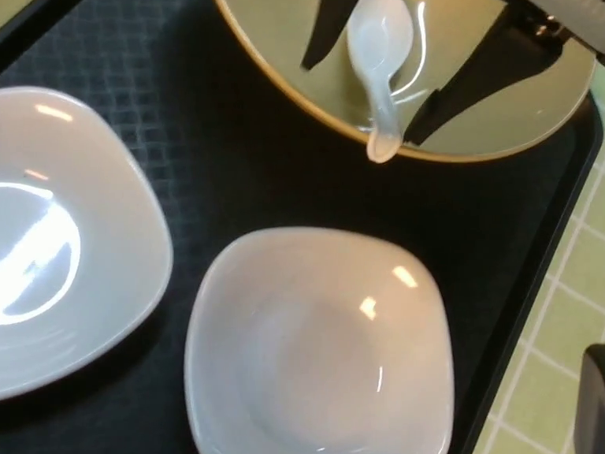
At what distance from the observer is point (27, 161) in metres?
0.34

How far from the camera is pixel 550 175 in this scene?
43.8cm

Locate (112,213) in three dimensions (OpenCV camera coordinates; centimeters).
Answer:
(-8.7, -0.6, 33.9)

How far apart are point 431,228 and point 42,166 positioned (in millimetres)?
202

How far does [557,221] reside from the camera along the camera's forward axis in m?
0.42

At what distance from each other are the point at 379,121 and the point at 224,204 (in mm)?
96

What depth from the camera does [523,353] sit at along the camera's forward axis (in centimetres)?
39.2

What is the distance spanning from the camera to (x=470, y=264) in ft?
1.31

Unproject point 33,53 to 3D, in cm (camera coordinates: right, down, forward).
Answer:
(-13.3, -8.7, 37.3)

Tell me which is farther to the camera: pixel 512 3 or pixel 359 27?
pixel 359 27

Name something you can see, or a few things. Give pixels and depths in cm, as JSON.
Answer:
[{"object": "white spoon", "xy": [380, 59], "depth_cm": 41.1}]

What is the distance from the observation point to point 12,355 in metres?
0.31

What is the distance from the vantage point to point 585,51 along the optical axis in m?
0.38

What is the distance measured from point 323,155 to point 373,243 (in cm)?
6.6

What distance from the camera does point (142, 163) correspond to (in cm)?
36.7

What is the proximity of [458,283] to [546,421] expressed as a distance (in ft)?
0.29

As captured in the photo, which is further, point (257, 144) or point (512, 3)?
point (257, 144)
